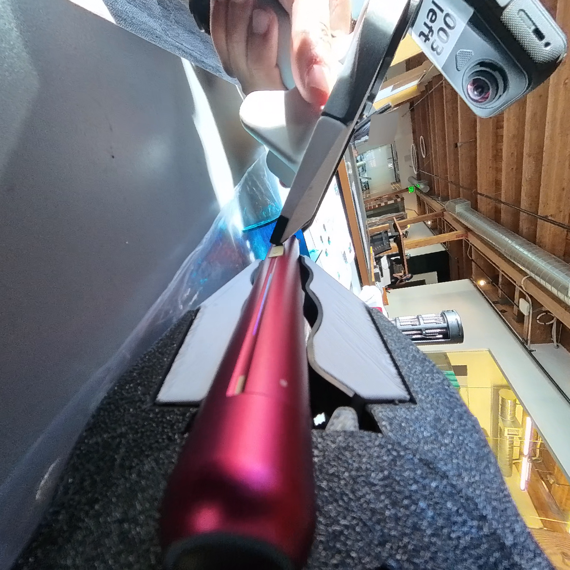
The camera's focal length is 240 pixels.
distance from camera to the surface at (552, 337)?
425.9 cm

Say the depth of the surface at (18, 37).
6.9 cm

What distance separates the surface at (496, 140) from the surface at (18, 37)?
638.7 cm

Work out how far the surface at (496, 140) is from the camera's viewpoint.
438.3 cm

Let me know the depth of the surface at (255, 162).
20.1 cm

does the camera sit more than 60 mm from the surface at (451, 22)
yes

